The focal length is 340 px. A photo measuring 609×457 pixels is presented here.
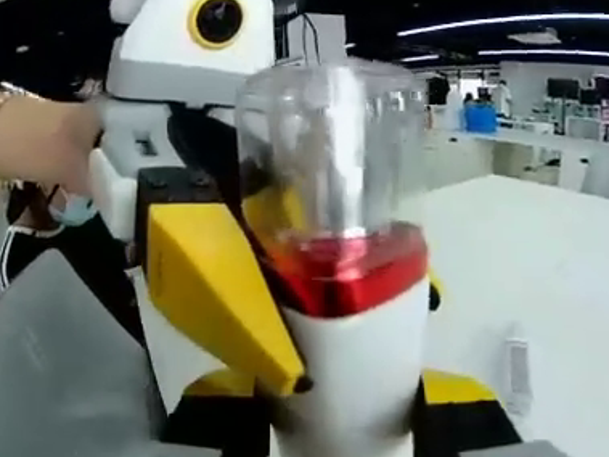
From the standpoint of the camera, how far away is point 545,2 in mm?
2819

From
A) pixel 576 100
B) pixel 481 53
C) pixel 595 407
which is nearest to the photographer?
pixel 595 407

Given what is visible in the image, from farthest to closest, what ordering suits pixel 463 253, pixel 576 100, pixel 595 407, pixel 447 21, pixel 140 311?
pixel 447 21, pixel 576 100, pixel 463 253, pixel 140 311, pixel 595 407

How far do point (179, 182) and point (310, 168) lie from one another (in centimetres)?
4.2

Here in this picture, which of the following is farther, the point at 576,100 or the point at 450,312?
the point at 576,100

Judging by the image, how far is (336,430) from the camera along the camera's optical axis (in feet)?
0.248

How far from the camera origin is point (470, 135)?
245.6 cm

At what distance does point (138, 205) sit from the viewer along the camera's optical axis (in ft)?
0.281

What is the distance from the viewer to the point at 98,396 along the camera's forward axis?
0.900 feet

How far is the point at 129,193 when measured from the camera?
0.089 metres

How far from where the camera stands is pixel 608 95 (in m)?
2.924

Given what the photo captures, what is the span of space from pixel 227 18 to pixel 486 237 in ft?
2.024

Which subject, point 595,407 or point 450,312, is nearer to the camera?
point 595,407

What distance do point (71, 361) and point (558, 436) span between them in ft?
1.512

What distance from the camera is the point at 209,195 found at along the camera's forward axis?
0.087 metres

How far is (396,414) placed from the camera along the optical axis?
3.16 inches

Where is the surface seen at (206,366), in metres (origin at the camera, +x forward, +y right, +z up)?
(0.349, -0.114, -0.154)

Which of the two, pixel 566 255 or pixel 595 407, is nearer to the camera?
pixel 595 407

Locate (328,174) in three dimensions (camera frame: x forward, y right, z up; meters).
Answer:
(0.068, 0.005, 0.011)

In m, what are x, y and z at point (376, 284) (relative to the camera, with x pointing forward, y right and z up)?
(0.068, 0.015, -0.012)

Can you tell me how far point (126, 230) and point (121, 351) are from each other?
12.94 inches

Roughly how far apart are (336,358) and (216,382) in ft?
0.147

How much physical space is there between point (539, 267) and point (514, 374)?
293 millimetres
